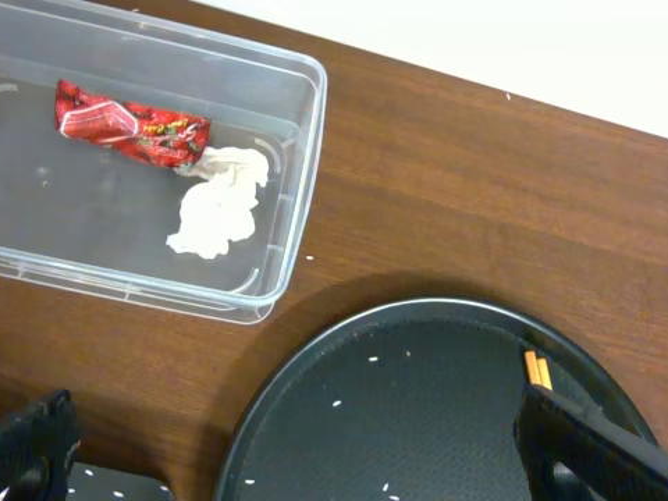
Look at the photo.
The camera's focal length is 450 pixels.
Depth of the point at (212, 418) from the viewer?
Its depth is about 13.4 in.
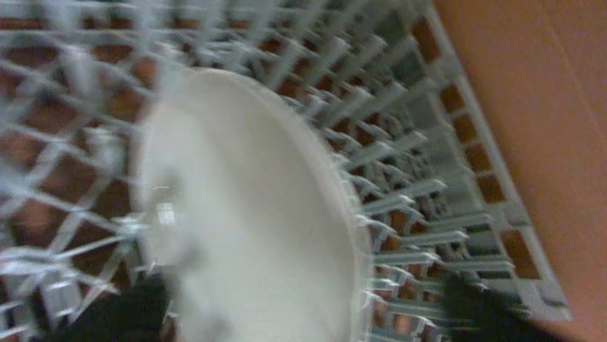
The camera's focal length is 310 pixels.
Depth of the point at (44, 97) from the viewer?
Its depth is about 9.5 in.
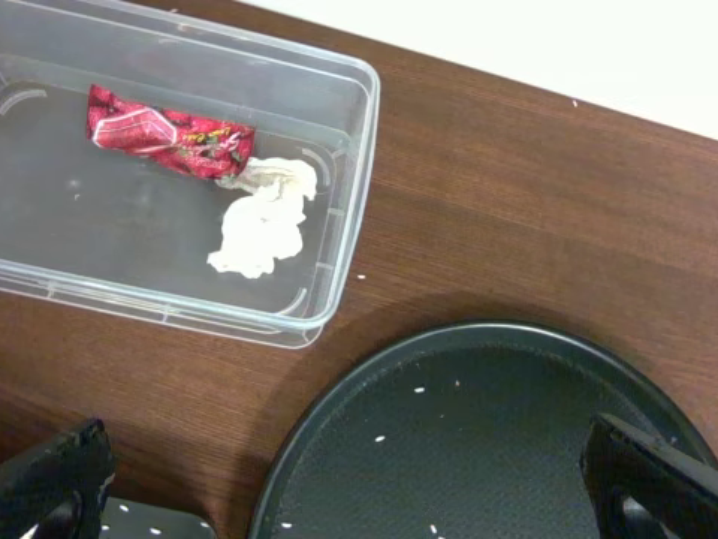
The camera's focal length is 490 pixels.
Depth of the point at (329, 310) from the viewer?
Its depth is about 14.2 in.
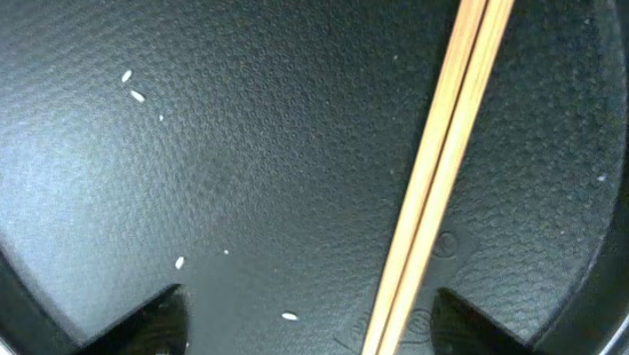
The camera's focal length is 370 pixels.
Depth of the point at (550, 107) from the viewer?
Its depth is about 5.4 in.
